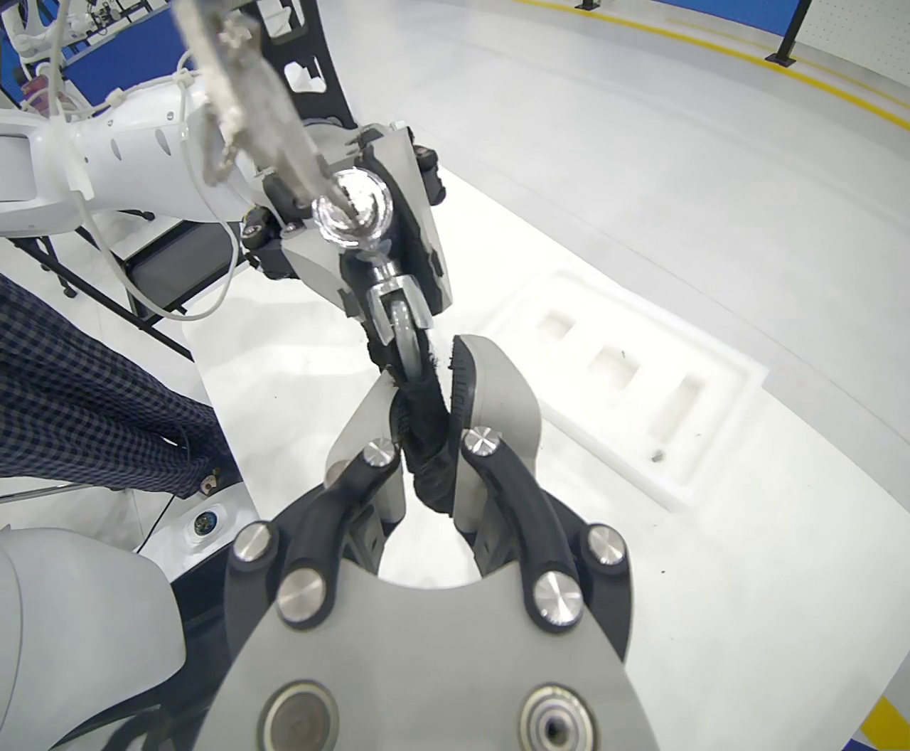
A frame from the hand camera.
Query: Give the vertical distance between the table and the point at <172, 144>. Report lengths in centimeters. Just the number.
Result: 33.8
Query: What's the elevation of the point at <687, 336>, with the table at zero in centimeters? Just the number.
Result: 3.6
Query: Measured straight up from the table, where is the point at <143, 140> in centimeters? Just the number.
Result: 34.4
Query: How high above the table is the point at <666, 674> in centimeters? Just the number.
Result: 0.0
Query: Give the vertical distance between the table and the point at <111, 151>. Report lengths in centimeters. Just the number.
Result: 34.4
